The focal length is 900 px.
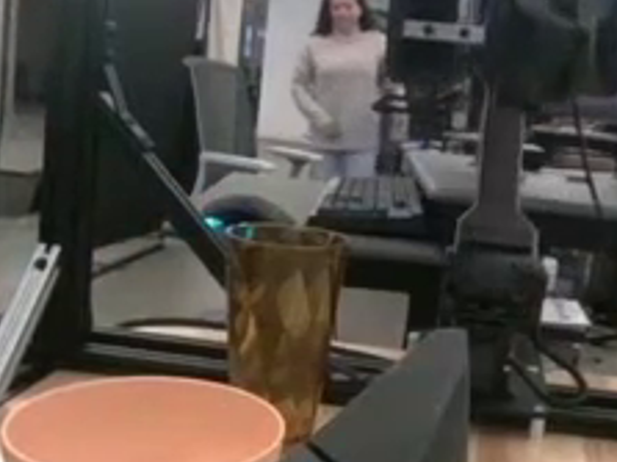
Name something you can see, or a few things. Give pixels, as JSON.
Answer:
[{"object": "pink bowl", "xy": [142, 457]}, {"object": "amber glass", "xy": [289, 327]}]

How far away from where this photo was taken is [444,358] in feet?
0.32

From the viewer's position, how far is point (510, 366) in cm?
71.8

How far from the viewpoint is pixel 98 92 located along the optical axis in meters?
0.72

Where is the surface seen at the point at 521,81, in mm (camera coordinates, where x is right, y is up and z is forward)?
(120, 84, 492)

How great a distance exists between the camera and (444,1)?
0.52m

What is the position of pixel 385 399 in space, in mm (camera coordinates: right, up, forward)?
(8, -16, 85)

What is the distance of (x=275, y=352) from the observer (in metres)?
0.64

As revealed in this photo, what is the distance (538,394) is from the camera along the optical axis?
71.7 centimetres

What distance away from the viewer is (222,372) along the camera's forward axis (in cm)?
75.4

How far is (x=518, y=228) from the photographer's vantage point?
2.307ft
